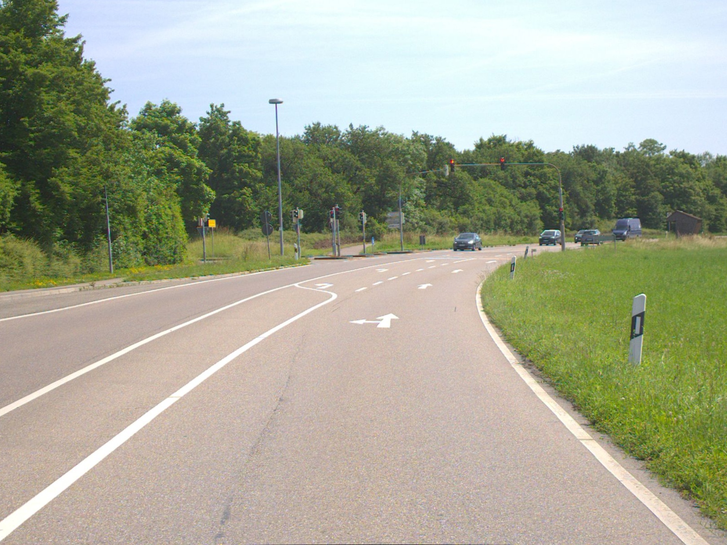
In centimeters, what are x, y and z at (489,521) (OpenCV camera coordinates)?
(68, 134, 845)

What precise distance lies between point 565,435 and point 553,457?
1245 mm

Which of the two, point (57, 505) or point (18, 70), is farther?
point (18, 70)

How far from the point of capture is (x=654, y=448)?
10980 millimetres

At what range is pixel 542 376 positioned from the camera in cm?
1720

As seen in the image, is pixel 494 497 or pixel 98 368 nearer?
pixel 494 497

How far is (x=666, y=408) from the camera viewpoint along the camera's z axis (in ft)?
40.7

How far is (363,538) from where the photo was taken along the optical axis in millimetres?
7881

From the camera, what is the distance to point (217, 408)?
13.9 m

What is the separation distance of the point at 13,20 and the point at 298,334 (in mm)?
41192

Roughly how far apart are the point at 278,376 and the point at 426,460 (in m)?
6.69

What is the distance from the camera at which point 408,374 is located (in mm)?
17536

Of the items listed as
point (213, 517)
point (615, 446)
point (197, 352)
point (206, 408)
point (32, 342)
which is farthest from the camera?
point (32, 342)

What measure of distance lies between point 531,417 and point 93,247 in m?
57.7

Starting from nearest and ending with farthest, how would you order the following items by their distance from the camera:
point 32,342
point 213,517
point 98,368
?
1. point 213,517
2. point 98,368
3. point 32,342

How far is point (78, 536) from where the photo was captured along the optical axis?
796 cm

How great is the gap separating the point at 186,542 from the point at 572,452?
409 centimetres

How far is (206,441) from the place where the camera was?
11.8 m

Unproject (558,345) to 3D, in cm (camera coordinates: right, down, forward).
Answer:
(241, 90, 1921)

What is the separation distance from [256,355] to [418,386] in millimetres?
4550

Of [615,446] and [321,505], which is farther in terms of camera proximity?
[615,446]

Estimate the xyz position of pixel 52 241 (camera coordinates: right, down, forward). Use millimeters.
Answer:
(-12456, -1234, 62498)

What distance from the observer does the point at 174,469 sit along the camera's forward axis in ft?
33.5
